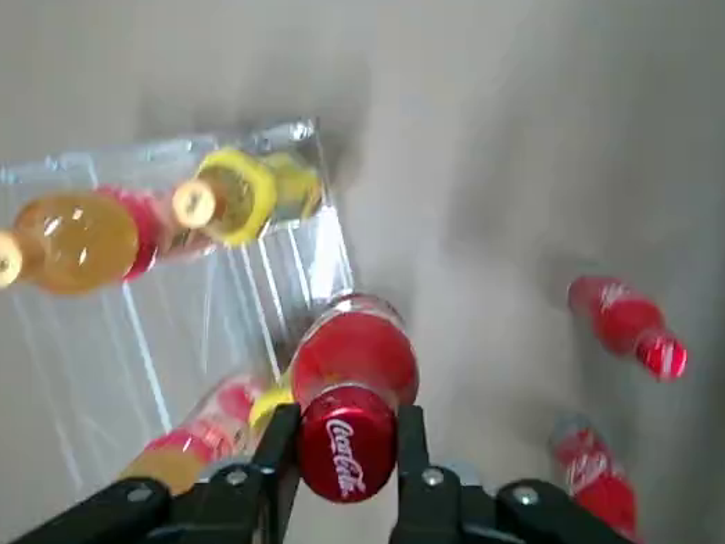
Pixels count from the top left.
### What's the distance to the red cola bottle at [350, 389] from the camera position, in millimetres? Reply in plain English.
The z-distance from the camera to the red cola bottle at [350, 389] is 146 mm.

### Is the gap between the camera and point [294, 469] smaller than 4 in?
nope

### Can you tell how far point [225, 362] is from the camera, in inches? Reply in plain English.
From where the picture was taken, point [225, 362] is about 23.6 in away.

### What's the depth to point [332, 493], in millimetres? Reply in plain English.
The depth of point [332, 493] is 139 mm.

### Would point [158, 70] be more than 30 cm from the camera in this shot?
yep

